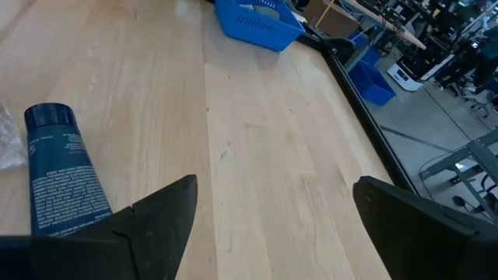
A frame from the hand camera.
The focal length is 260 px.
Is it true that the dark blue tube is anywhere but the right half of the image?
yes

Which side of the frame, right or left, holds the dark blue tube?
left

